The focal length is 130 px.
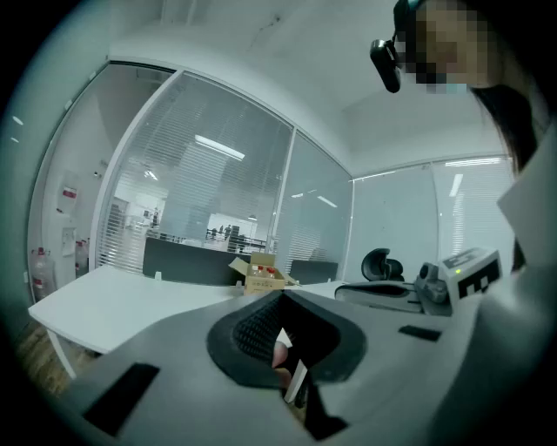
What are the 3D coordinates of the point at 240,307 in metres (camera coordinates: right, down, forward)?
(-0.026, 0.053, 0.073)

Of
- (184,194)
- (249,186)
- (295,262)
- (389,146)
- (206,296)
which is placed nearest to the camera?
(206,296)

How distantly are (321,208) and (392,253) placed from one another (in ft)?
3.482

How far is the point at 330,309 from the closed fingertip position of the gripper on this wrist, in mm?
46

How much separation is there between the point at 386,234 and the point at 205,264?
1.961m

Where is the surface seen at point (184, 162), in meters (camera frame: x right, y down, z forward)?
(-0.659, -0.426, 0.733)

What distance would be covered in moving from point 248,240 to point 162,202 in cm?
67.0

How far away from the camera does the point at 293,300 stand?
89mm

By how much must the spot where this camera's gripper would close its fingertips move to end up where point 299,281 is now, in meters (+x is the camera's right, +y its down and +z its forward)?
(0.178, 0.517, 1.124)

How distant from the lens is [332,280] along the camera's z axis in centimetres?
155.7

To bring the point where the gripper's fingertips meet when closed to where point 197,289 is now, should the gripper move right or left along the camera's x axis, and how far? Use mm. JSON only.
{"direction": "left", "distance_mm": 520}

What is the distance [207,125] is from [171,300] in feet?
3.834

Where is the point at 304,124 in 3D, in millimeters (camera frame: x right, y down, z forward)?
(280, -1219, 1351)

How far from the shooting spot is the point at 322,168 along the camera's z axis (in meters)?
1.503

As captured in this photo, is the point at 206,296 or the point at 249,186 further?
the point at 249,186

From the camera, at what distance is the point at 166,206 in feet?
2.257

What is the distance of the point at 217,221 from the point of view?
0.882 meters

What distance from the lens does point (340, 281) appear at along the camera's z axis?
5.366ft

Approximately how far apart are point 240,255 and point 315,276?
887 mm

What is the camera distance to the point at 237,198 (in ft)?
3.141

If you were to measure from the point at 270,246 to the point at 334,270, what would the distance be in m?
1.022

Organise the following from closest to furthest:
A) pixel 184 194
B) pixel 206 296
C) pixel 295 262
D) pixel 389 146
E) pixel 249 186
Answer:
pixel 206 296 → pixel 184 194 → pixel 249 186 → pixel 295 262 → pixel 389 146

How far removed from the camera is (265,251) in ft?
3.561

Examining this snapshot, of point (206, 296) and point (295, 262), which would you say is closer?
point (206, 296)

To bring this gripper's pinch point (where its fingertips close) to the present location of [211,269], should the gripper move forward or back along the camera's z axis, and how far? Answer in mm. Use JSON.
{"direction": "forward", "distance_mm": 684}

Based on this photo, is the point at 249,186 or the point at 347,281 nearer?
the point at 249,186

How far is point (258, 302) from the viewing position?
8.3 cm
